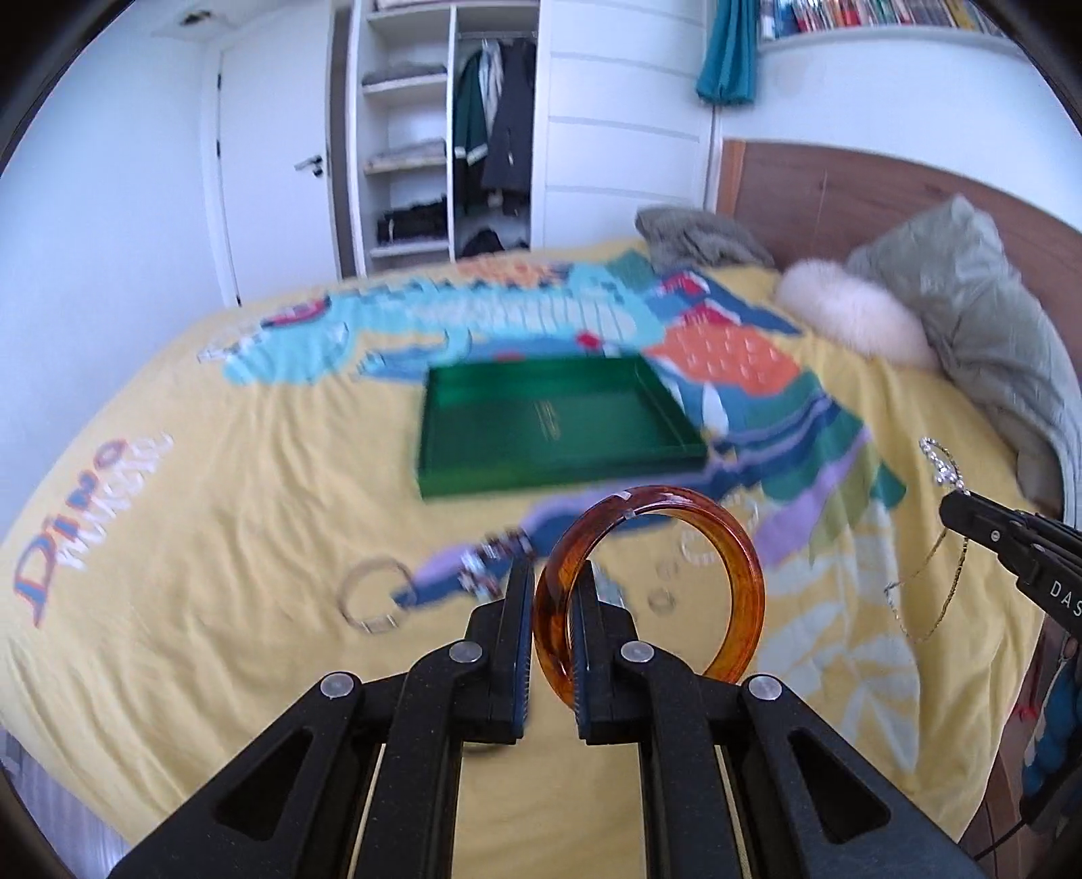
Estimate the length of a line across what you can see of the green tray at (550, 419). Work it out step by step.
Real size ≈ 31.1 cm
Edge pixels: (421, 433), (680, 408)
Apparent size = √((680 - 421)² + (433 - 408)²) = 260 px
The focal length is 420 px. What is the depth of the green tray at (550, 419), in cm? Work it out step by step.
Depth = focal length · real size / apparent size = 420 · 31.1 / 260 = 50.2 cm
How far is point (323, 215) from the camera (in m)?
1.56
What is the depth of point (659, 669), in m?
0.07
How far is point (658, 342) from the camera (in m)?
0.68
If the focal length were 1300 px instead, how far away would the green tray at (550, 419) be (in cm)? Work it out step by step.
Depth = focal length · real size / apparent size = 1300 · 31.1 / 260 = 155.5 cm
